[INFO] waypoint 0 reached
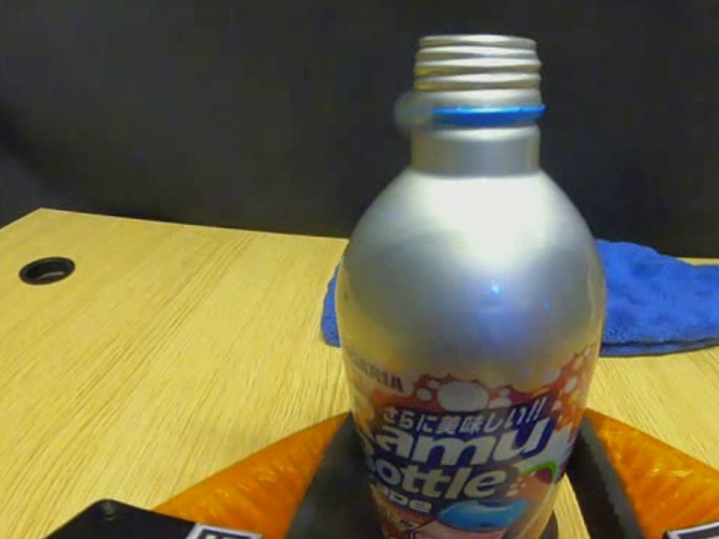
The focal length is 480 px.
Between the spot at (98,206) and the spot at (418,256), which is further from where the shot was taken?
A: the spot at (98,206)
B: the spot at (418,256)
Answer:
A
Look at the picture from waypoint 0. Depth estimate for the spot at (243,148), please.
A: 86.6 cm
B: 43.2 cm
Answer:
B
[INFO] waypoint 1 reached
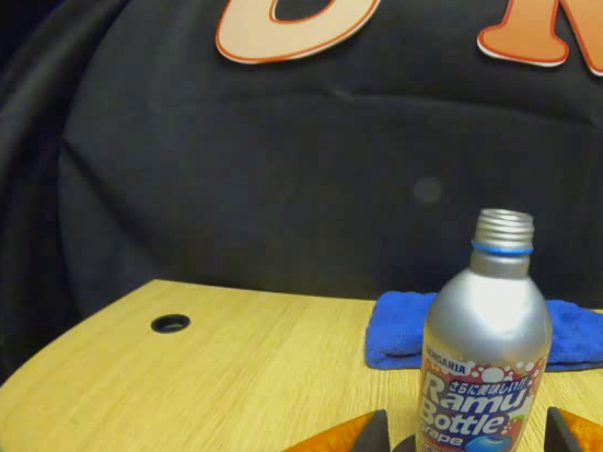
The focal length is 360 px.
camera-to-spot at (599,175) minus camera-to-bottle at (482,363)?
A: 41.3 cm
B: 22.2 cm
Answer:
B
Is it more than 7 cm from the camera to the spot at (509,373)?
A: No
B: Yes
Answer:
B
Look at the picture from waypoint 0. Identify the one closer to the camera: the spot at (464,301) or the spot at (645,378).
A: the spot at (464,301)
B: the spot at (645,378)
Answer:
A
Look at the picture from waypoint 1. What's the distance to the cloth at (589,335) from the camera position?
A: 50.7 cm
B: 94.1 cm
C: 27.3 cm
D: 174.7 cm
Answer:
C
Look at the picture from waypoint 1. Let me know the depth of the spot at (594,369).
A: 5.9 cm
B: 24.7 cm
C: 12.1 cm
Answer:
B
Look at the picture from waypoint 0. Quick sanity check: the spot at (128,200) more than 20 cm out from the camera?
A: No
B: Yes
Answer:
B
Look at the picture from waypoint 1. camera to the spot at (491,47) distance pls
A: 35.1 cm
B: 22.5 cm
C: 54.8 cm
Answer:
A
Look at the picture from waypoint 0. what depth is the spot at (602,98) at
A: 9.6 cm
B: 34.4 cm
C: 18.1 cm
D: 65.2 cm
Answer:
B
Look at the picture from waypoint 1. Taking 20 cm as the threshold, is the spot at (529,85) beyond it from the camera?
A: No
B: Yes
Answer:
B
